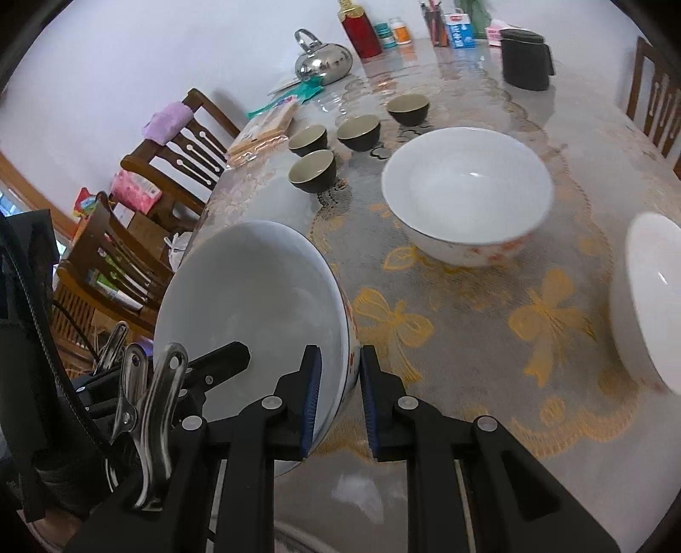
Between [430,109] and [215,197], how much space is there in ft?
1.314

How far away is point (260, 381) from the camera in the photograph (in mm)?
159

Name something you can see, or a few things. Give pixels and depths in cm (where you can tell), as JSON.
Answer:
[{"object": "red canister", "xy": [360, 30]}, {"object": "table", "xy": [468, 319], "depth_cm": 17.4}, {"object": "black container", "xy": [526, 59]}, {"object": "steel kettle", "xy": [324, 59]}]

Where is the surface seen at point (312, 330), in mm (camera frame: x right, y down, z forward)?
(-18, 26, 154)

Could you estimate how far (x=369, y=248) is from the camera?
9.33 inches

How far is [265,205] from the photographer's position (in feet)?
1.118

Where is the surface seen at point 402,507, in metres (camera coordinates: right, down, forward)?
(0.042, 0.152, 0.129)

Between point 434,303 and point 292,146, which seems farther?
point 292,146

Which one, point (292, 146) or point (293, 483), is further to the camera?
point (292, 146)

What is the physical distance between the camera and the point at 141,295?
0.628 m

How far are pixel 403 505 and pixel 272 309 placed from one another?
6.50 inches

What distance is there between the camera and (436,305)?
189 millimetres

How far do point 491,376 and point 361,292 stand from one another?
12.3cm

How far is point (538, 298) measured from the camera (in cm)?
15.6

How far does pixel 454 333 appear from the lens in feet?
0.571

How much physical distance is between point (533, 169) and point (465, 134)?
6.6cm

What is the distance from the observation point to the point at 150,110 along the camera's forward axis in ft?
2.579

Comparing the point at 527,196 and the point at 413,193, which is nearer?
the point at 527,196
